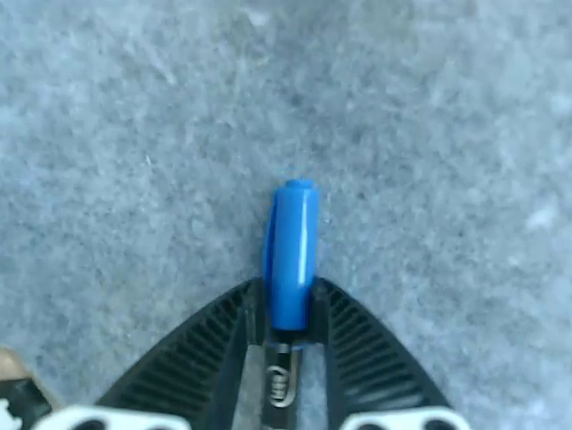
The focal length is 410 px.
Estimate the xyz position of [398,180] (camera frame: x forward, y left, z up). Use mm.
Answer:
(114, -31, 10)

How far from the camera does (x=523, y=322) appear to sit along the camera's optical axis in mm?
112

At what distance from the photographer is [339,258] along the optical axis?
0.117m

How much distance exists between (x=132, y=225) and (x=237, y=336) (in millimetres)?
49

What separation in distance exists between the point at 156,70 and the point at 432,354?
0.370 ft

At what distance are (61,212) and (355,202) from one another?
3.45 inches

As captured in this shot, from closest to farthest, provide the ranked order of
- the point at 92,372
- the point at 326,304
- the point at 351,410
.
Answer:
1. the point at 351,410
2. the point at 326,304
3. the point at 92,372

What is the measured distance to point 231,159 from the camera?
0.119 metres

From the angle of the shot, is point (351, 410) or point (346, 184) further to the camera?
point (346, 184)

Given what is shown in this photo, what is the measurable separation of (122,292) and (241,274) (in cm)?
3.7

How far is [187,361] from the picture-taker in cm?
9.1

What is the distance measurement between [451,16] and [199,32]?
0.230ft

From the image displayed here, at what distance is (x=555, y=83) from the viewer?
10.8cm

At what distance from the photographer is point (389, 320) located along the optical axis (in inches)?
4.57

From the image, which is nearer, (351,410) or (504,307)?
(351,410)

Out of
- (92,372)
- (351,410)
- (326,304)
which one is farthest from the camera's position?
(92,372)

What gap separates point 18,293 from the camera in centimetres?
12.9

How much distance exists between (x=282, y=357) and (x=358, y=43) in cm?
8.7

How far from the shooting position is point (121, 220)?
124 millimetres

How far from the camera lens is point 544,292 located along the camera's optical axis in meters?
0.111

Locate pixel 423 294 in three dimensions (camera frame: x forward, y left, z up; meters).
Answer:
(0.115, -0.038, -0.022)

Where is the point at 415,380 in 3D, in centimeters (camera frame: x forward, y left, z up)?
(8.5, -2.7, -3.4)

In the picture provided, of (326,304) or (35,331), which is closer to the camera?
(326,304)
